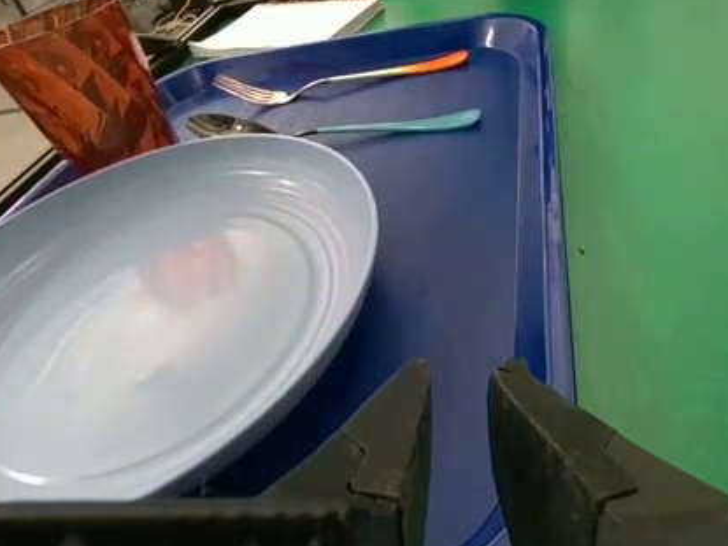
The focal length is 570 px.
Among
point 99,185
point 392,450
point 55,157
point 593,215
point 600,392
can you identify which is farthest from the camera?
point 55,157

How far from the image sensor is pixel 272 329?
10.67 inches

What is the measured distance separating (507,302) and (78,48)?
307 mm

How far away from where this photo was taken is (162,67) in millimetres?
659

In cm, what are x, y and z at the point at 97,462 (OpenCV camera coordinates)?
(-10.7, 7.7, 23.5)

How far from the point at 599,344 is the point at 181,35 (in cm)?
66.4

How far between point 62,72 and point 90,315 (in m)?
0.162

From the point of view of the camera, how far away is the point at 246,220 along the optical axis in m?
0.339

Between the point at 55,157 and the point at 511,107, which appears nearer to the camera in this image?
the point at 511,107

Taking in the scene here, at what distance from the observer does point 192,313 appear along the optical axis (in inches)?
11.67

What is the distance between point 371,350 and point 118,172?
219mm

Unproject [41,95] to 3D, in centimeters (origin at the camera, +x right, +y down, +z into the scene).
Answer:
(-20.4, -11.2, 37.6)

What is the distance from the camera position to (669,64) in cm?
39.5

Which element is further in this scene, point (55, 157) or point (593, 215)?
point (55, 157)

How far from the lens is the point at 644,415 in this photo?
19.4cm

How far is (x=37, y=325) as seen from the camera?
0.319 metres

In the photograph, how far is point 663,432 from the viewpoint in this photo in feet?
0.616

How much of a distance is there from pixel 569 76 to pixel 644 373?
28.3 centimetres

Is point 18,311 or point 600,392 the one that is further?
point 18,311

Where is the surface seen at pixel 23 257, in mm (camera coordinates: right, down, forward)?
(-198, -9, 346)

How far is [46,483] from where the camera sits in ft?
0.757

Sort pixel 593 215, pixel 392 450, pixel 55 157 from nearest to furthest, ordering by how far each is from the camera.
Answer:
1. pixel 392 450
2. pixel 593 215
3. pixel 55 157

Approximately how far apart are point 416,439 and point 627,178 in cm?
28.0
